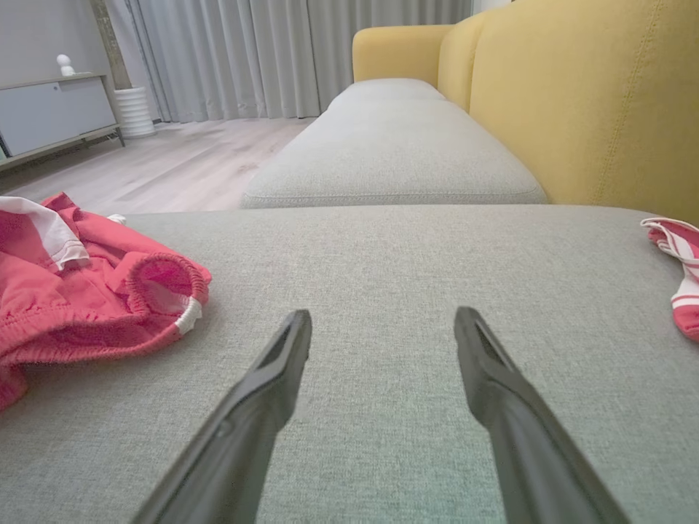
1. i need the depth for the spot at pixel <91, 316>
[millimeters] A rough figure will do. Answer in a sentence.
Measured from the camera, the spot at pixel <91, 316> is 207 mm away.
2. quick check: the spot at pixel <271, 123> or the spot at pixel <188, 286> closer to cam? Answer in a sentence.
Looking at the spot at pixel <271, 123> and the spot at pixel <188, 286>, what sits nearer the lens is the spot at pixel <188, 286>.
3. Where along the depth axis is the spot at pixel <273, 254>, counting from the camera in millimeters? A rough figure will do. Answer in a sentence.
From where the picture was taken, the spot at pixel <273, 254> is about 324 mm away.
4. Which is more close to camera, the spot at pixel <680, 442> or the spot at pixel <397, 193>? Answer in a sentence.
The nearer to the camera, of the spot at pixel <680, 442> and the spot at pixel <397, 193>, is the spot at pixel <680, 442>.
5. Say the depth of the spot at pixel <181, 30>. [millimeters] A rough figure will do. Answer in a sentence.
From the viewpoint of this photo, the spot at pixel <181, 30> is 3386 mm away.
6. I'd like to know the distance between the spot at pixel <188, 286> and the spot at pixel <273, 254>. [millimeters] A rough figure will do. Answer in a sentence.
The distance separating the spot at pixel <188, 286> and the spot at pixel <273, 254> is roughly 95 mm.
